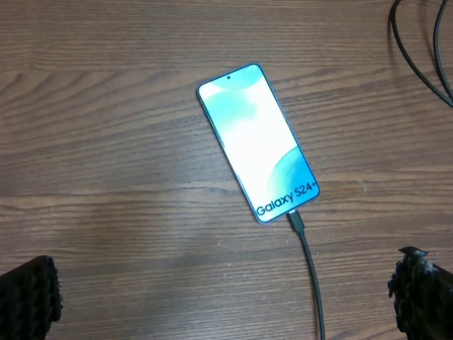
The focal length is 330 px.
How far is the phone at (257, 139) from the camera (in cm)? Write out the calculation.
Physical size ≈ 15.7 cm
Endpoints: (226, 74), (291, 210)
Size in the image = √((291 - 226)² + (210 - 74)²) = 151 px
Distance = focal length × physical size / size in the image = 330 × 15.7 / 151 = 34.3 cm
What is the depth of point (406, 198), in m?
0.37
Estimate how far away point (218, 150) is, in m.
0.34
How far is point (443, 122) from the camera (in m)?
0.39
